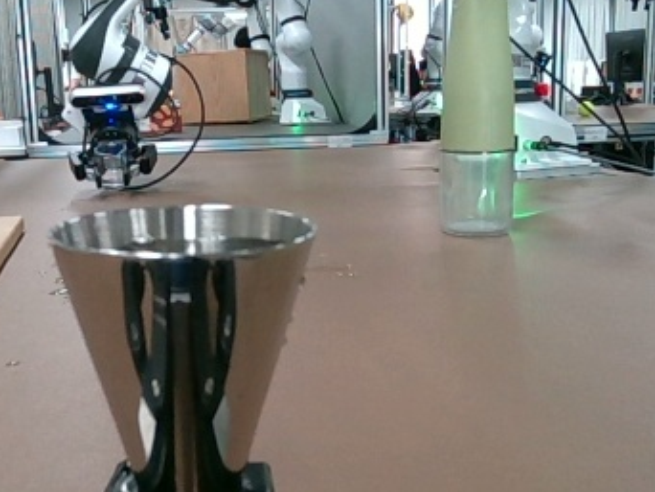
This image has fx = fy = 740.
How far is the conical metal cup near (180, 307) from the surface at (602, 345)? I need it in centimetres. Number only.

38.0

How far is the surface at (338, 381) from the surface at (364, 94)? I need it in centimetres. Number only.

239.5

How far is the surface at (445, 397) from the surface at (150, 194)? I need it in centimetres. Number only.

81.5

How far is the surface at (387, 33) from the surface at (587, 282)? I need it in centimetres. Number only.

204.4

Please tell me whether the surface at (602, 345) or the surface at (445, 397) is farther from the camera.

surface at (602, 345)

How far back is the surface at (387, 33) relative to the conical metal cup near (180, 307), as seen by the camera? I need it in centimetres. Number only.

237.5

